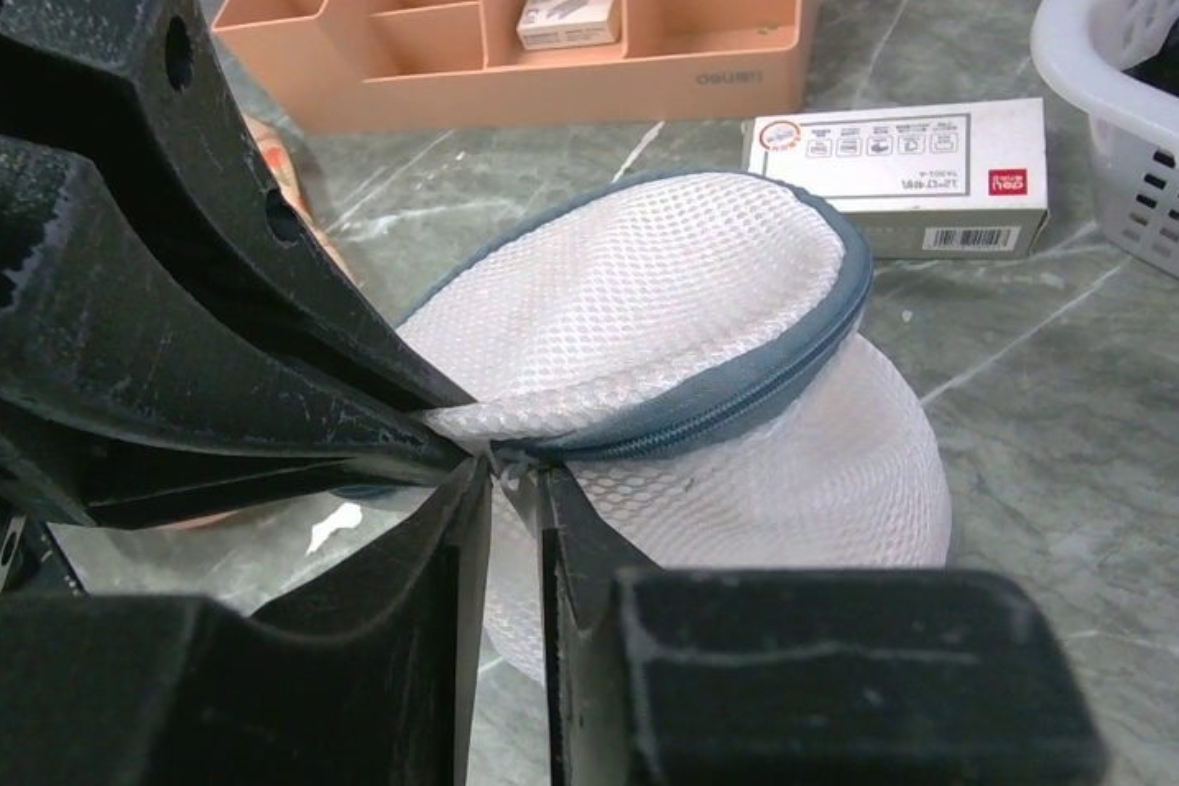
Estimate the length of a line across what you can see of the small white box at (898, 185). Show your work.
Real span ≈ 6.2 cm
Endpoints: (893, 109), (903, 257)
Span in pixels = sqrt((903 - 893)^2 + (257 - 109)^2) = 148 px
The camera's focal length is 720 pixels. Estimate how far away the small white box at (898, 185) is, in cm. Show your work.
Depth = focal length * real span / span in pixels = 720 * 6.2 / 148 = 30.2 cm
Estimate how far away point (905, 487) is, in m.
0.182
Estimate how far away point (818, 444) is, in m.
0.167
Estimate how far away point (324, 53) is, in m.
0.404
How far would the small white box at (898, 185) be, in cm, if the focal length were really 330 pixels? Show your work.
Depth = focal length * real span / span in pixels = 330 * 6.2 / 148 = 13.8 cm
